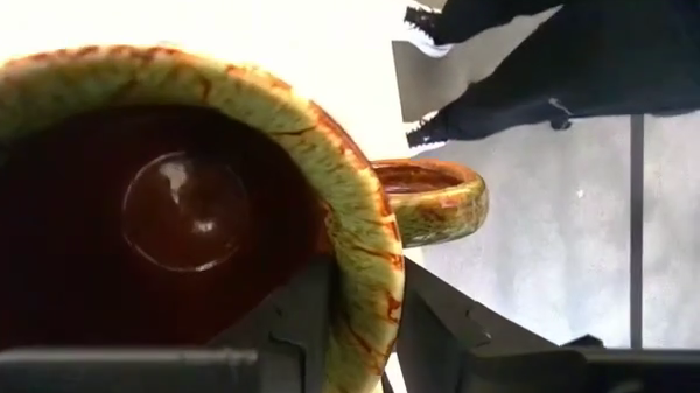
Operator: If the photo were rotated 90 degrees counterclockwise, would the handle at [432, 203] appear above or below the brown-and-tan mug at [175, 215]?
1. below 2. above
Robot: 2
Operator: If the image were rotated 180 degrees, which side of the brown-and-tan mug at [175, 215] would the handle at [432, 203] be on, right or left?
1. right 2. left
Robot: 2
